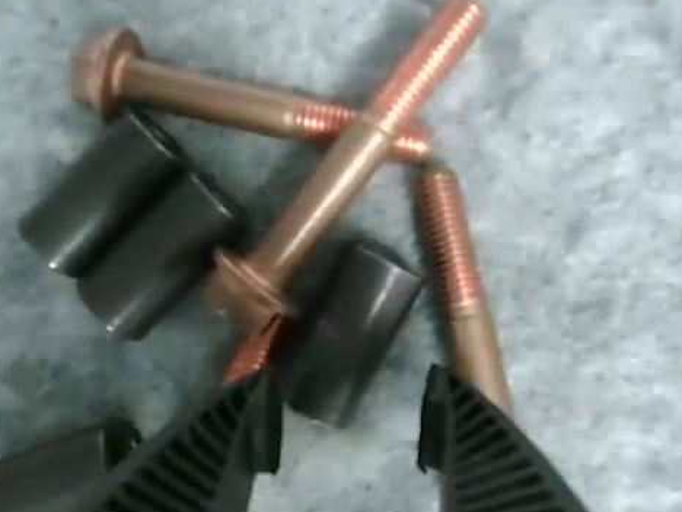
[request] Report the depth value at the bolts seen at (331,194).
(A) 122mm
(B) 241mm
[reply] (A) 122mm
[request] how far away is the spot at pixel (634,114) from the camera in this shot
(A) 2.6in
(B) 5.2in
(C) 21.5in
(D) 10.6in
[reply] (B) 5.2in
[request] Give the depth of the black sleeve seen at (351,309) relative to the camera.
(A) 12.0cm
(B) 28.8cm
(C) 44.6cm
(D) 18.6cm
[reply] (A) 12.0cm
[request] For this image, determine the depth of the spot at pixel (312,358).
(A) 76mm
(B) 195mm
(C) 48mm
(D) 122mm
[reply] (D) 122mm
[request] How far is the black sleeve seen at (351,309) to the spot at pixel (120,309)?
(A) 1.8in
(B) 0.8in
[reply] (A) 1.8in
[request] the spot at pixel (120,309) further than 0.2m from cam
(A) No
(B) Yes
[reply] (A) No
